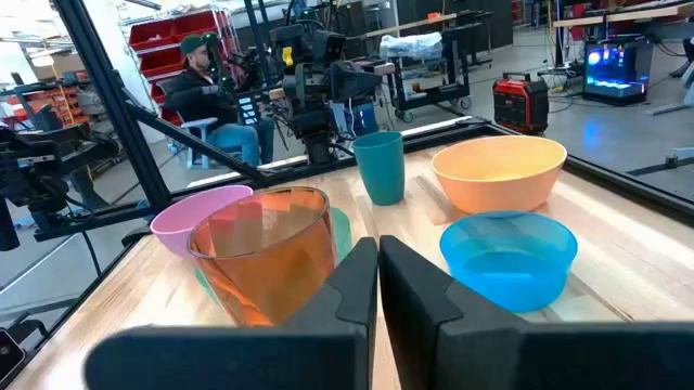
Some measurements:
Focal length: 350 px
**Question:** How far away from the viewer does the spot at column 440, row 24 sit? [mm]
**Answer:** The camera is 3736 mm from the spot at column 440, row 24.

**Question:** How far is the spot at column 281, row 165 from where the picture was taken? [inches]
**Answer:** 32.2 in, roughly.

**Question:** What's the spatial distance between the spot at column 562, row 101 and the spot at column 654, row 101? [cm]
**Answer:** About 63.0 cm apart.

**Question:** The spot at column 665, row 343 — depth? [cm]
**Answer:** 3.4 cm, roughly.

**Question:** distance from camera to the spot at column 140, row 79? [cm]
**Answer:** The camera is 379.4 cm from the spot at column 140, row 79.

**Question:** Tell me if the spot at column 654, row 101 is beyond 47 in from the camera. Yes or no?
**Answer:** Yes.

